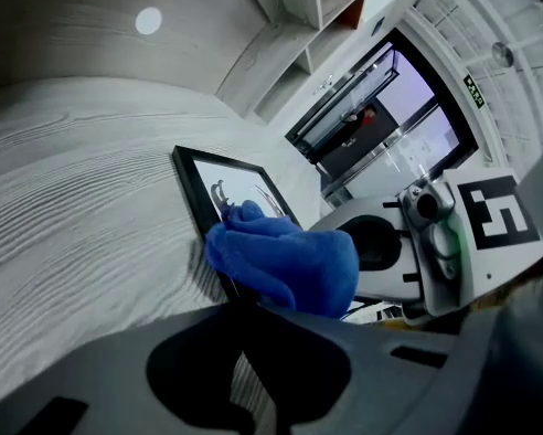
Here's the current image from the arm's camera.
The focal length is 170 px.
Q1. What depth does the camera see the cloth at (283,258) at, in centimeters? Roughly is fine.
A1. 10 cm

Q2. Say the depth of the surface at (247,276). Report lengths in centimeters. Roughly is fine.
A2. 10 cm

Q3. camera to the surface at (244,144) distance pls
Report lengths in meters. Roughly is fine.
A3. 0.32 m

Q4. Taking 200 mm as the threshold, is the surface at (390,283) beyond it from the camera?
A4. No

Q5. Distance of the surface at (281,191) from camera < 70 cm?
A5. Yes

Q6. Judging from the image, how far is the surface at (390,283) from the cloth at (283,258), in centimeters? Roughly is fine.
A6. 8 cm

